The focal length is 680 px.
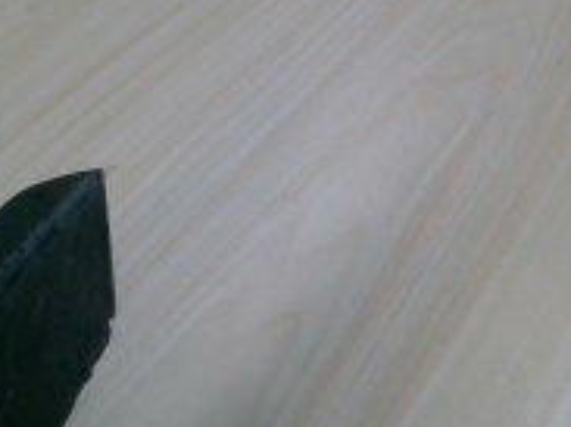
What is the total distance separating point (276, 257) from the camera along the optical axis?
0.814 ft

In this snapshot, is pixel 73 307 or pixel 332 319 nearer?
pixel 73 307

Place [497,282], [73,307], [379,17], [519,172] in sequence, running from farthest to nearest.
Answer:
[379,17] > [519,172] > [497,282] > [73,307]

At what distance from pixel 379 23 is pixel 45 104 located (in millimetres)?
150

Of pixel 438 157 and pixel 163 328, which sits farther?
pixel 438 157

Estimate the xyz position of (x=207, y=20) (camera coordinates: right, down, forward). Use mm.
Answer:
(-35, -88, 304)

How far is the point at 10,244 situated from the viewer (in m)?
0.075

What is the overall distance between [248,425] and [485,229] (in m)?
0.112

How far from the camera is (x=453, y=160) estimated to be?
0.882 ft

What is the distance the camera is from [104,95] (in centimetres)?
28.3

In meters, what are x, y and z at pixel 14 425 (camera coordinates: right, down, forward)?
(-0.028, 0.022, 0.072)

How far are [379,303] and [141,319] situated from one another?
0.082 m

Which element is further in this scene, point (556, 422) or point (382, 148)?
point (382, 148)

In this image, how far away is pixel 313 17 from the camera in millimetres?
306

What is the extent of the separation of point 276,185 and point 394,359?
0.079m

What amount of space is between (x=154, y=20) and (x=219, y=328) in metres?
0.149

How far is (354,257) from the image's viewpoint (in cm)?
24.8

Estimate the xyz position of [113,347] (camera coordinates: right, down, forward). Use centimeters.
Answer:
(-5.7, 4.5, 23.2)

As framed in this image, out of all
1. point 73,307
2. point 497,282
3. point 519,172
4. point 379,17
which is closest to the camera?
point 73,307

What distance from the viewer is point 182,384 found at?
0.743 feet

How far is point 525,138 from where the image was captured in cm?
27.4

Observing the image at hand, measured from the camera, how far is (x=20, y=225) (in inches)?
3.11

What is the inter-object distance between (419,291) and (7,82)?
19.0 centimetres
